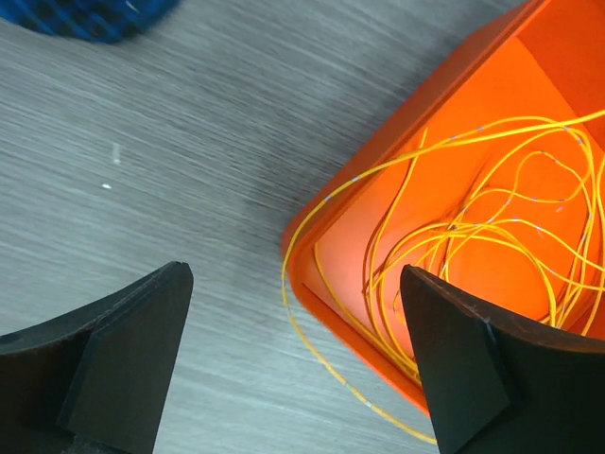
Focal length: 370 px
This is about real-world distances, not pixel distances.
Question: Now find how far pixel (382,79) is from pixel (465,35).
Answer: 5.3cm.

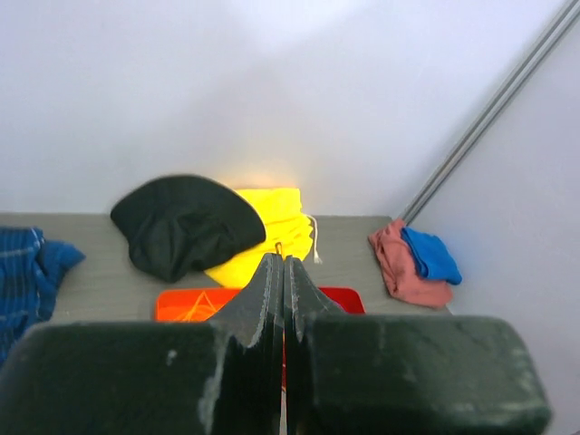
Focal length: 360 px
Question: Now find how far pixel (552,276) is from pixel (518,270).
Answer: 6.8cm.

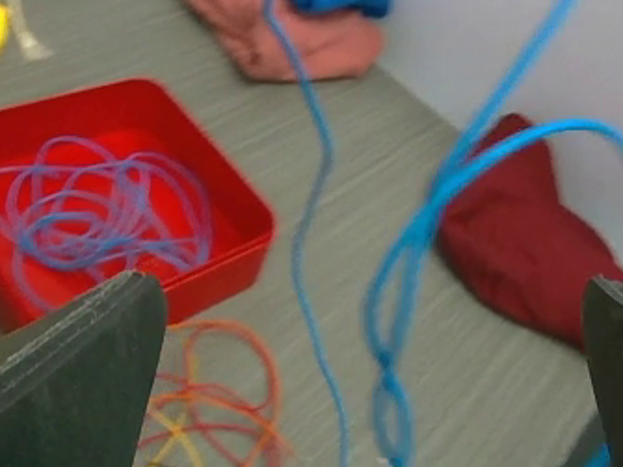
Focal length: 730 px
Question: Now find how far pixel (558,304) is from pixel (389,198).
Answer: 18.0cm.

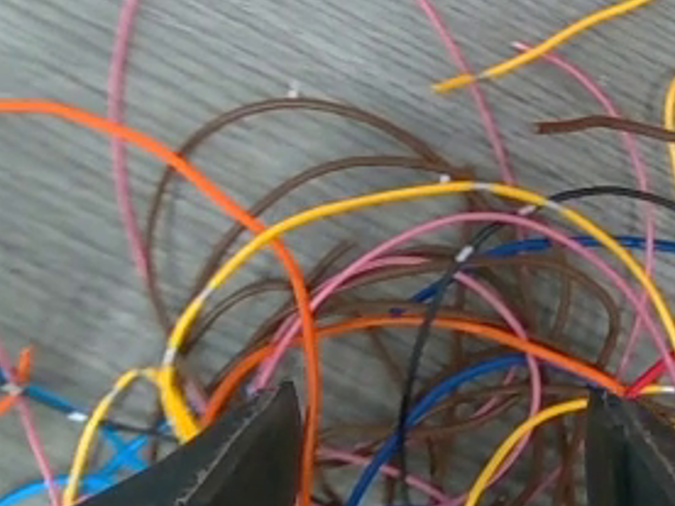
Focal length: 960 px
Question: Now find how far pixel (438,23) is from pixel (1,487).
Answer: 13.3cm.

